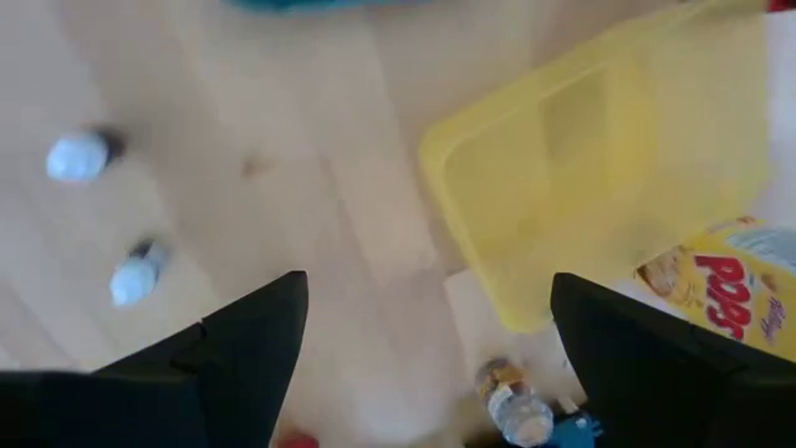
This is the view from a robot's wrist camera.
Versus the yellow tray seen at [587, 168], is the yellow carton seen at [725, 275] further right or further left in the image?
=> right
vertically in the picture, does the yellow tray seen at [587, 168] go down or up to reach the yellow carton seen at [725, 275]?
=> down
